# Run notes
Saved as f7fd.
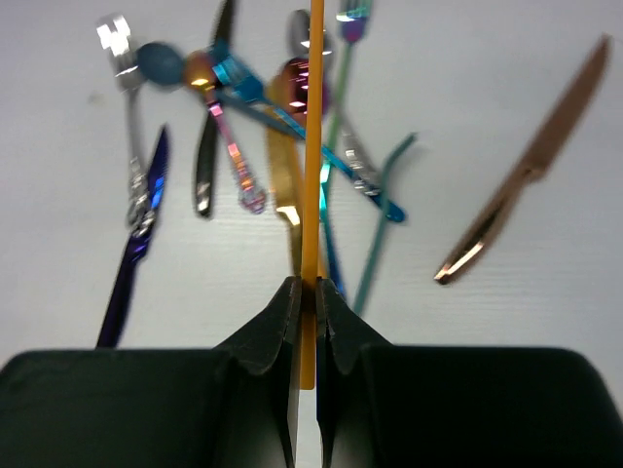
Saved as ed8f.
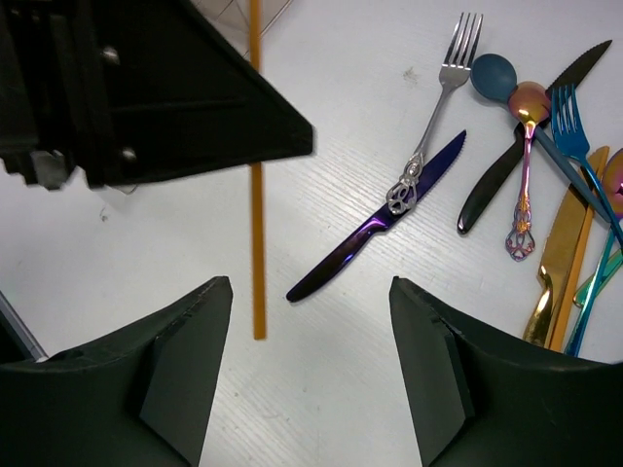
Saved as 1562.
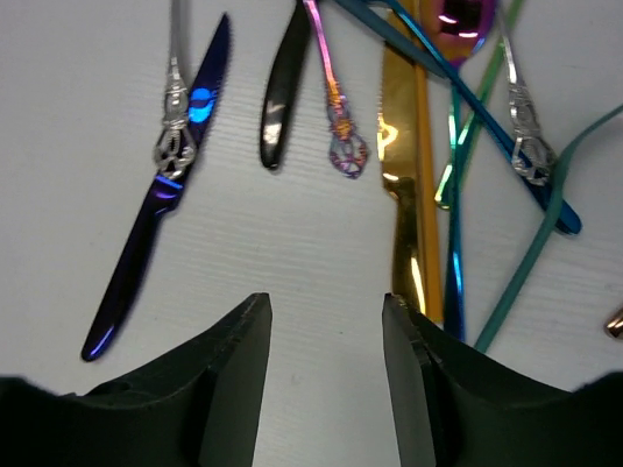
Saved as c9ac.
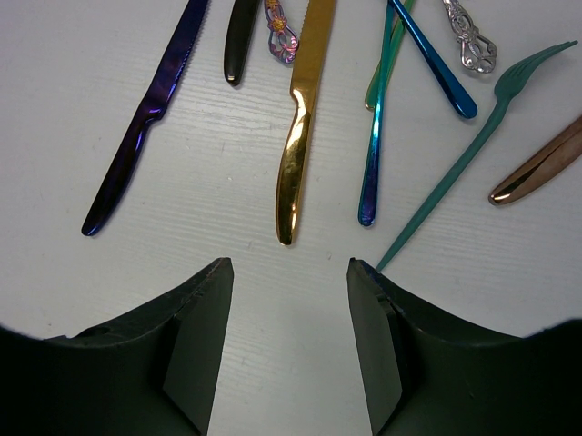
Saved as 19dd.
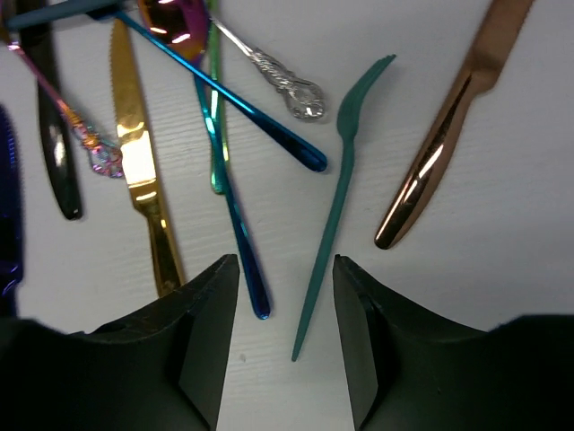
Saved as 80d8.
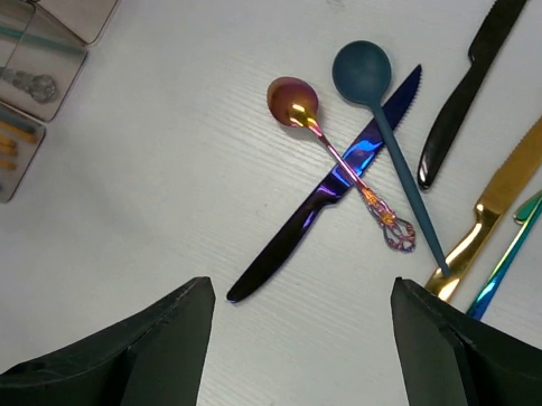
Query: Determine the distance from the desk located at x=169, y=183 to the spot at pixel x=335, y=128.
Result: 5.3 inches.
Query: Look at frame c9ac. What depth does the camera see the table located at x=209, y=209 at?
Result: 9.8 inches.
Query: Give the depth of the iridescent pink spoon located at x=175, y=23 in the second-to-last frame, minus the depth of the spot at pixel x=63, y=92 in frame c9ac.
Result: -3.4 inches.
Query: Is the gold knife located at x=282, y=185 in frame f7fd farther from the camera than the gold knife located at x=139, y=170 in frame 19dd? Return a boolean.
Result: True
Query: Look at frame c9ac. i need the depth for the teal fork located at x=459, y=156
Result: 8.8 inches.
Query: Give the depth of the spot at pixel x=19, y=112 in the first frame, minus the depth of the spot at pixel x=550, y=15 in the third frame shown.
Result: 5.7 inches.
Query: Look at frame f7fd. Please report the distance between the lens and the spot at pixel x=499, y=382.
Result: 1.2 inches.
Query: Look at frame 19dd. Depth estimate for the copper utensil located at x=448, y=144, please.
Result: 7.3 inches.
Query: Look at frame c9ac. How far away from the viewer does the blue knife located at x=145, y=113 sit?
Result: 10.1 inches.
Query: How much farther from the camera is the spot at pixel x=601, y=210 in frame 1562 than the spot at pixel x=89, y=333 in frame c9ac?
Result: 5.5 inches.
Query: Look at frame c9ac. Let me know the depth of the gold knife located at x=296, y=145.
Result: 9.4 inches.
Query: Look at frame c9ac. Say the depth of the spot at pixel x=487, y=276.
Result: 8.5 inches.
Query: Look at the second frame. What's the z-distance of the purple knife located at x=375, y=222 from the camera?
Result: 12.9 inches.
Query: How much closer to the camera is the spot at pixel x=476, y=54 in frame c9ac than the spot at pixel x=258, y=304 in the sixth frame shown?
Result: 3.4 inches.
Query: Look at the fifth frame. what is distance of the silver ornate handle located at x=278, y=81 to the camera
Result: 7.8 inches.
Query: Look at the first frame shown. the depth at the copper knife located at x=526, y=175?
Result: 10.4 inches.
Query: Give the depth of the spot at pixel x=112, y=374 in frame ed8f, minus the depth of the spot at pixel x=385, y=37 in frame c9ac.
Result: -6.5 inches.
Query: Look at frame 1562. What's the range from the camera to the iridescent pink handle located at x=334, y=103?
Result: 9.5 inches.
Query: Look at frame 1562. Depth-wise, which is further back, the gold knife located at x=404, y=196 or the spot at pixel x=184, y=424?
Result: The gold knife located at x=404, y=196.
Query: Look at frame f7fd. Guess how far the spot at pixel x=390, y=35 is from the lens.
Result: 12.0 inches.
